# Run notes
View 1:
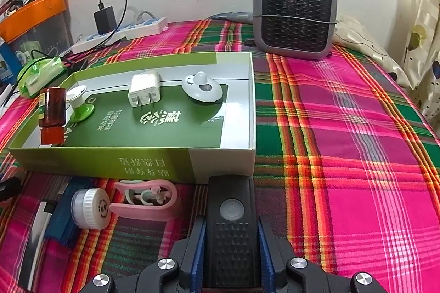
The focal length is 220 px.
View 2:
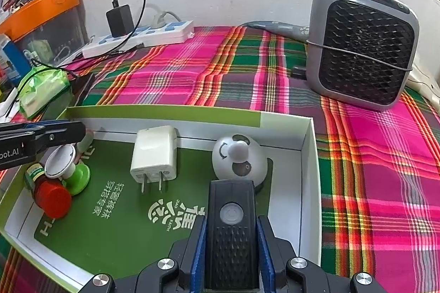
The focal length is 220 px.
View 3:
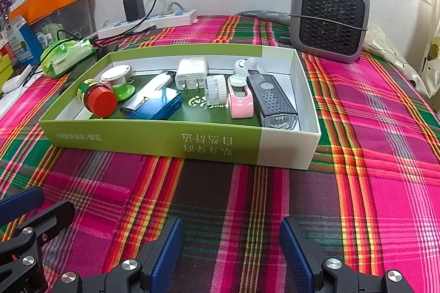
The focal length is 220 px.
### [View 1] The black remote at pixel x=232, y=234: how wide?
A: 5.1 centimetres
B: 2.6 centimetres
B

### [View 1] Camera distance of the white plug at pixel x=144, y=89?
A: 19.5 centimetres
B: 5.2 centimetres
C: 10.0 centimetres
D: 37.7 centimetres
A

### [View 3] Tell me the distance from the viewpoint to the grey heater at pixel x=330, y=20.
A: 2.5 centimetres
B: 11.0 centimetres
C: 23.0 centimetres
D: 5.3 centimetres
C

